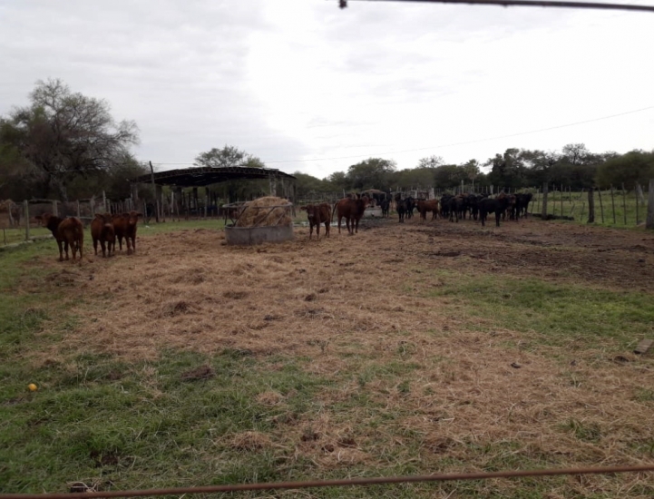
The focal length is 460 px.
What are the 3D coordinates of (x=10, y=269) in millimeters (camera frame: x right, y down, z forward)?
(-7557, 487, 10977)

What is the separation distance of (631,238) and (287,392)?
14.3m

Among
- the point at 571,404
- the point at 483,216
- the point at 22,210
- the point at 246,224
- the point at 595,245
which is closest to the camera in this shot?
the point at 571,404

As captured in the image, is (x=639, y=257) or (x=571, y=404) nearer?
(x=571, y=404)

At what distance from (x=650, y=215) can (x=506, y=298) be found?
40.5 ft

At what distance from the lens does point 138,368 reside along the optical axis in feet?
16.1

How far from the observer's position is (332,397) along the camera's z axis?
412cm

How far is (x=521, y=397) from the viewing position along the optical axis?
4.02m

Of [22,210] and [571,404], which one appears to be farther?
[22,210]

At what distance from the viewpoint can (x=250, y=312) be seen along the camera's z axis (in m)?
6.91

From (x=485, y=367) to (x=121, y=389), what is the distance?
3599 mm

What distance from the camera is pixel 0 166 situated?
31.1 metres

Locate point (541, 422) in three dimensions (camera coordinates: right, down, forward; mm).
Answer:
(1692, 1366, 3635)

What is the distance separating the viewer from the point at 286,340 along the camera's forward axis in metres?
5.65

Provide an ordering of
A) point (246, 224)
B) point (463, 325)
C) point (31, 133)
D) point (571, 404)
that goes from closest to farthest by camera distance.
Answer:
point (571, 404), point (463, 325), point (246, 224), point (31, 133)

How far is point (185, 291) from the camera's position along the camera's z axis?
817 centimetres

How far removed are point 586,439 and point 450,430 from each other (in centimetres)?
98

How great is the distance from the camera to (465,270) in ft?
32.2

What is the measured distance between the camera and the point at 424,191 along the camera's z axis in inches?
1642

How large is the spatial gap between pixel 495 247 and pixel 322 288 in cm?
707

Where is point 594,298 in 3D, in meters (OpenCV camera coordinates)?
(4.15, 0.77, 7.12)

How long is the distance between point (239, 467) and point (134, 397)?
159cm

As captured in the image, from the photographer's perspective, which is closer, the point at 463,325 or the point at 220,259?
the point at 463,325
